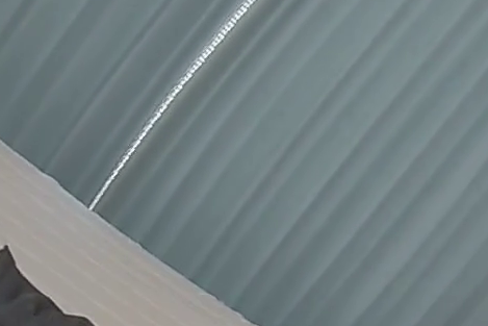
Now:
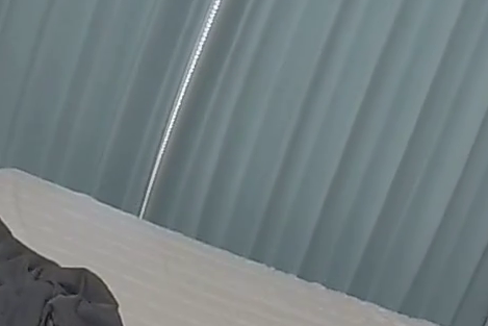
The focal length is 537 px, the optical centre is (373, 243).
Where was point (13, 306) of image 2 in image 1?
out of view
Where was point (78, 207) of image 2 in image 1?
[44, 191]
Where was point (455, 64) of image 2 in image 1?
[443, 145]
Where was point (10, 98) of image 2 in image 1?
out of view
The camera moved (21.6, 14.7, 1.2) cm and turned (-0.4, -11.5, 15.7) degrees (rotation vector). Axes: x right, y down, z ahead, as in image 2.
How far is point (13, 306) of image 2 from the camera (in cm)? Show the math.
In image 1: out of view, so can't triangulate
Depth by eye ≈ 54.9 cm
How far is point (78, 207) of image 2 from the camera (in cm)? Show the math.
In image 1: (44, 191)
Lens distortion: too large to triangulate
Depth by eye ≈ 129.7 cm
